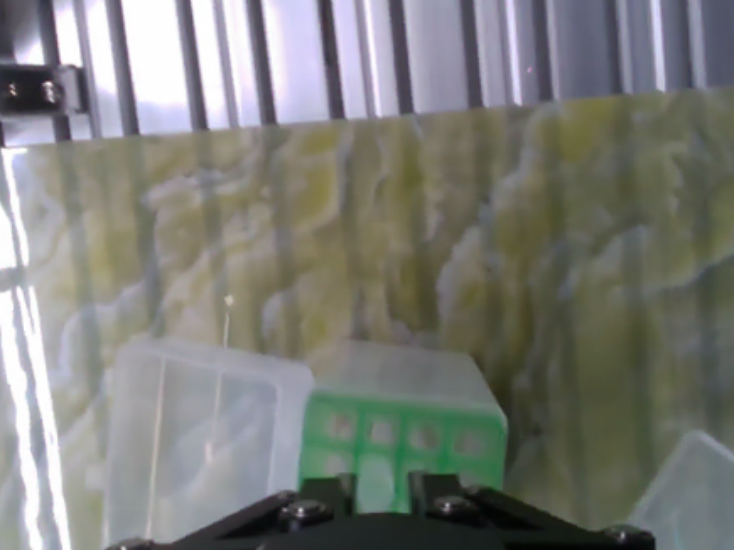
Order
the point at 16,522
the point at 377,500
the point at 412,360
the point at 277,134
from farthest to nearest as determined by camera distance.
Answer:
the point at 16,522, the point at 277,134, the point at 412,360, the point at 377,500

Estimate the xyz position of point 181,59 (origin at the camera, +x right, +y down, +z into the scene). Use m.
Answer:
(-0.105, -0.122, 0.439)

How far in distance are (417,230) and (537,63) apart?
11.5 centimetres

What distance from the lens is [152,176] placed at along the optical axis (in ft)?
1.456

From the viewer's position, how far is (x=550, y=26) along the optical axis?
423mm

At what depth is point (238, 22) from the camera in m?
0.435

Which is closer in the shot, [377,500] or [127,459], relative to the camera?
[377,500]

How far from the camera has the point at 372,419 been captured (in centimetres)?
31.3

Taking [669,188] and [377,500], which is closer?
[377,500]

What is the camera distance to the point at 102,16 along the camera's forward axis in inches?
17.30

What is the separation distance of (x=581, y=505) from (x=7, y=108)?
39.1 centimetres

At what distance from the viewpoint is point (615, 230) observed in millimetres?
429

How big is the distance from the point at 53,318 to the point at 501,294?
0.864 feet

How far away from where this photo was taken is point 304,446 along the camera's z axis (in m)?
0.315

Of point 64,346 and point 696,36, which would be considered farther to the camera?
point 64,346

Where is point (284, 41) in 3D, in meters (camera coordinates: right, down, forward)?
(-0.047, -0.132, 0.434)

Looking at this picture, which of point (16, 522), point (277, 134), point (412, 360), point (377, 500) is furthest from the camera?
point (16, 522)

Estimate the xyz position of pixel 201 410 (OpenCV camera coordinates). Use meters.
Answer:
(-0.098, 0.080, 0.455)

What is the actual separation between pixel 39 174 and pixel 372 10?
0.697ft

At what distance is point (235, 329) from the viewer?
0.450 metres

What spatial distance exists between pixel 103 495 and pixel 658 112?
0.393 metres

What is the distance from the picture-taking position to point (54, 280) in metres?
0.454

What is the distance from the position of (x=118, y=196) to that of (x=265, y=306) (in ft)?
0.345
